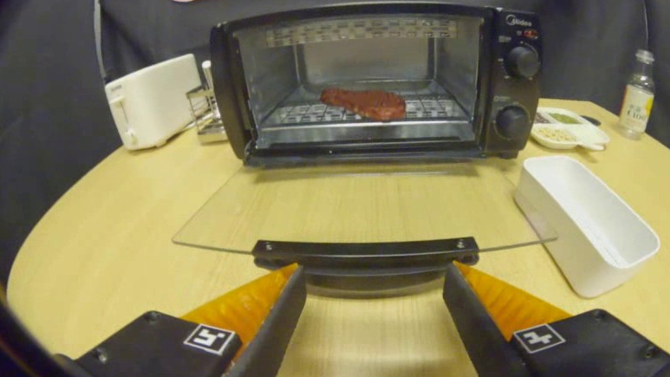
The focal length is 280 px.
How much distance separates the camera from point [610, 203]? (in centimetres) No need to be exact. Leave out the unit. 14
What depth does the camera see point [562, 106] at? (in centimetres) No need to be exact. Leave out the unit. 42
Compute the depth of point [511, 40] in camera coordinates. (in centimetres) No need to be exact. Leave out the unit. 18
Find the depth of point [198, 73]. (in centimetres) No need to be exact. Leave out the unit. 52
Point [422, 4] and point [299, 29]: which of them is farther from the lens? point [299, 29]
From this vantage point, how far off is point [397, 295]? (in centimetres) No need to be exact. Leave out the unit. 17
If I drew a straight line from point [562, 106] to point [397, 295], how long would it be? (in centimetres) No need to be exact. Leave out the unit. 58
